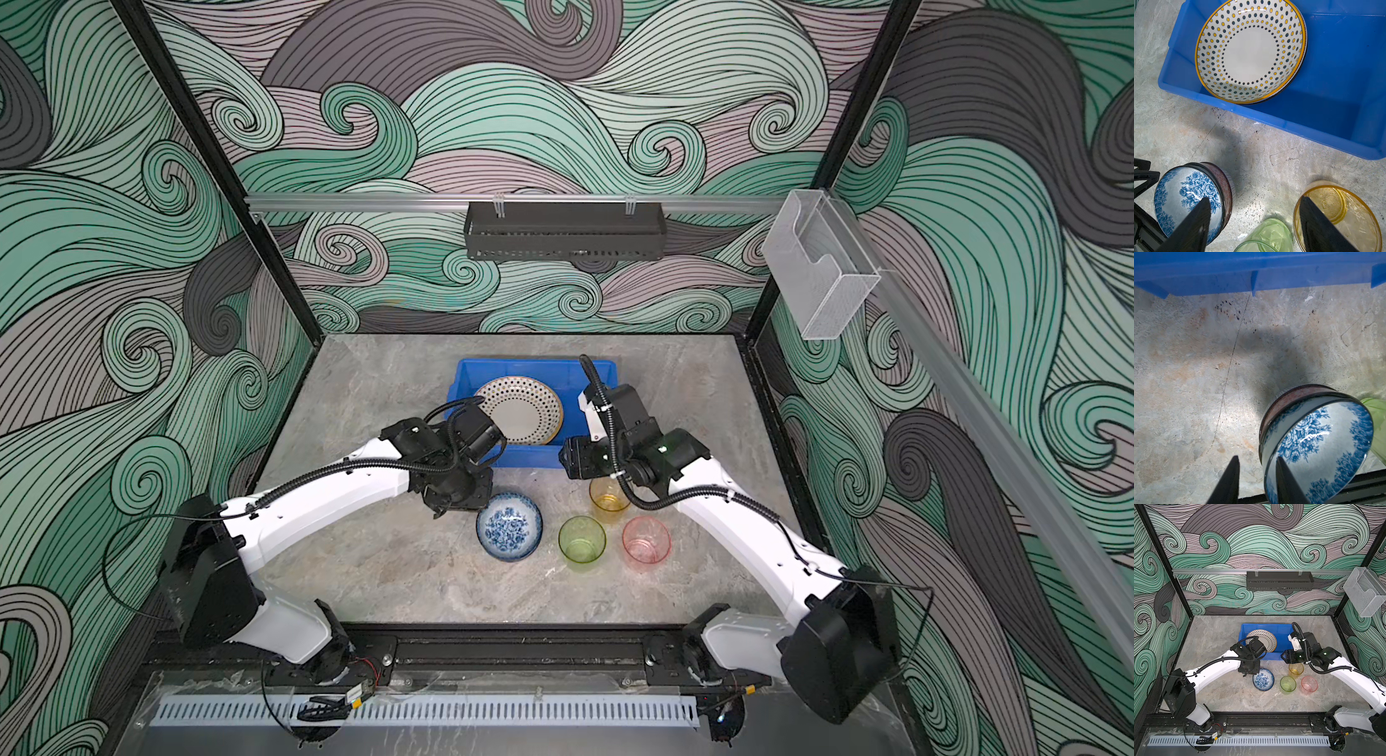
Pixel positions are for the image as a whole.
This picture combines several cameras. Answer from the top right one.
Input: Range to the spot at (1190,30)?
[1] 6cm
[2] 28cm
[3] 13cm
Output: 2
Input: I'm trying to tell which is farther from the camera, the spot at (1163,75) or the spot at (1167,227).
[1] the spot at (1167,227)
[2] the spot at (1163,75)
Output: 2
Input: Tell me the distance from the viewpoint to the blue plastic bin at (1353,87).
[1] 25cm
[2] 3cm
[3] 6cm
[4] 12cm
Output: 1
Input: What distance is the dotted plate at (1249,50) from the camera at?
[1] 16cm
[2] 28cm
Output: 2
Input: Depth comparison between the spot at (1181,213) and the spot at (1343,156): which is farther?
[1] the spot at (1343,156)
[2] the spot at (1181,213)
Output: 1
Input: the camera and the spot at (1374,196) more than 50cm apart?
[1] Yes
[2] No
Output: 2
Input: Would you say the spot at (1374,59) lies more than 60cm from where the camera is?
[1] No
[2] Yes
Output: 1
